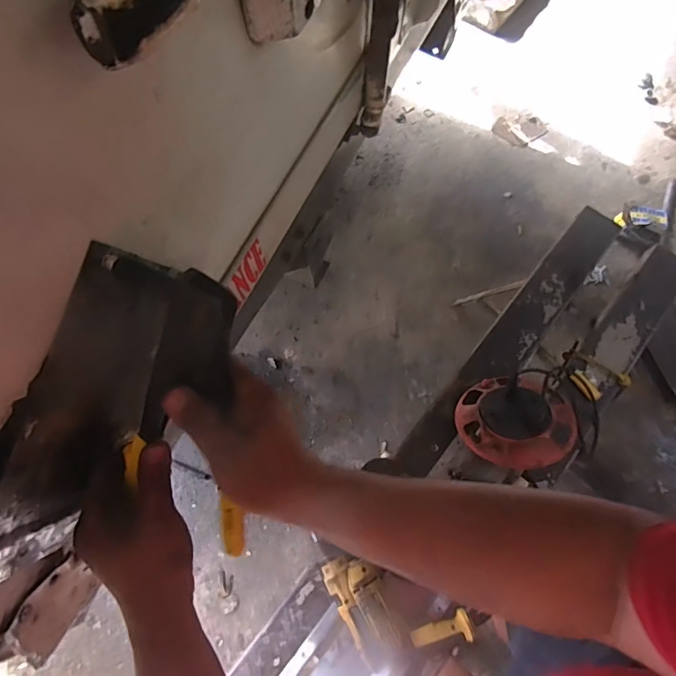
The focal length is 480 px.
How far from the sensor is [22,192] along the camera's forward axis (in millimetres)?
241

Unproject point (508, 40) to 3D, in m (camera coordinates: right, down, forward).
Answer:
(0.644, -1.123, 1.806)

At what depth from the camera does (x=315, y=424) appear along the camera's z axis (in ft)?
4.613

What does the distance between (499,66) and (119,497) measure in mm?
1969

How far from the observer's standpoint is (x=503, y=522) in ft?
1.143

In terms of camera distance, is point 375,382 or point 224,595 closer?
point 224,595

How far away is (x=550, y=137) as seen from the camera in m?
1.703

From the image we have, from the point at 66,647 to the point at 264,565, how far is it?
0.521m

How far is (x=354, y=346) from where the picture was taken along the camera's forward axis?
1.473m

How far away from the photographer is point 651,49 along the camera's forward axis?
1.795 m

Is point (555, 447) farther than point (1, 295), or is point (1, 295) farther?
point (555, 447)

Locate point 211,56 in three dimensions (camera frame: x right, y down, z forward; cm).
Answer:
(-8.7, -19.3, 32.9)

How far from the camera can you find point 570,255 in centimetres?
103.3

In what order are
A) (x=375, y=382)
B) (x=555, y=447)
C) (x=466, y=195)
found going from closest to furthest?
(x=555, y=447)
(x=375, y=382)
(x=466, y=195)

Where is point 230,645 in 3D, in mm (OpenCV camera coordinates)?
(-268, 768, 1195)

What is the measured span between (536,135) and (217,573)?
5.742 feet

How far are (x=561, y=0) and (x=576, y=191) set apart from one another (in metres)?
0.836

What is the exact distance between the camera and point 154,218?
0.347 m

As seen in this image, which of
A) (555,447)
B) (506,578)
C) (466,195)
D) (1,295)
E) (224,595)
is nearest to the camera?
(1,295)

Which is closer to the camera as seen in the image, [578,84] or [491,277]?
[491,277]

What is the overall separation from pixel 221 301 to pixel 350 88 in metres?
0.413

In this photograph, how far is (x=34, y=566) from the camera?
0.392 meters

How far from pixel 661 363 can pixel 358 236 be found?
100.0 cm
